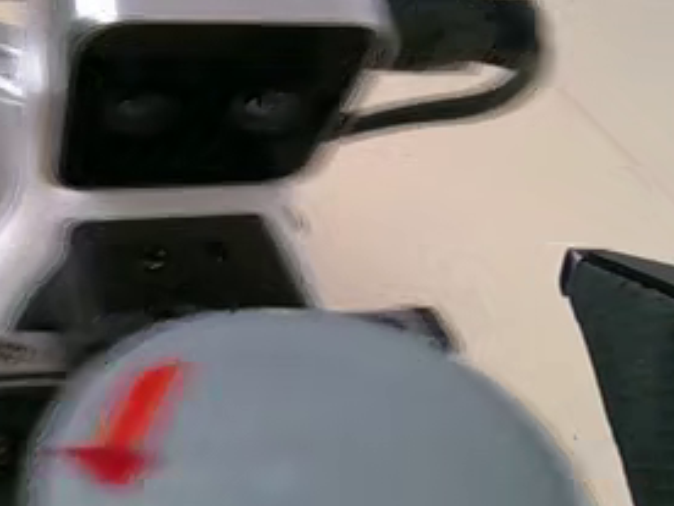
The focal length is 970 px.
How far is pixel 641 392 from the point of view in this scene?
0.09 meters

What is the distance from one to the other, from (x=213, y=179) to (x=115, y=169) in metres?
0.02

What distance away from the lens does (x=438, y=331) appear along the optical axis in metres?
0.16

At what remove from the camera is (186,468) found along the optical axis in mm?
79

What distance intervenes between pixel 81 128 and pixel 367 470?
0.219 feet

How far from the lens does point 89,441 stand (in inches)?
3.18

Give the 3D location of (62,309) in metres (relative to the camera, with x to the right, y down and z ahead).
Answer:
(-0.043, 0.009, 0.147)

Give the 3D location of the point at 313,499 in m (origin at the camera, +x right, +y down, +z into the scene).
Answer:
(-0.002, 0.020, 0.079)

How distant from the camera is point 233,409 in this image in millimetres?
85

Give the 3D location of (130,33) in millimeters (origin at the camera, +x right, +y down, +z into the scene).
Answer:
(-24, -26, 110)

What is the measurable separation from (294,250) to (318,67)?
3.9 centimetres

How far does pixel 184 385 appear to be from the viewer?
87 millimetres

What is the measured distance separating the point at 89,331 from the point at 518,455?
70 mm

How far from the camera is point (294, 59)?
0.404ft

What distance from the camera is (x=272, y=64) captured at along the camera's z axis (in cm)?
12.3

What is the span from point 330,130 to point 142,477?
78mm

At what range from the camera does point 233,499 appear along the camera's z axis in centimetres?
7.7
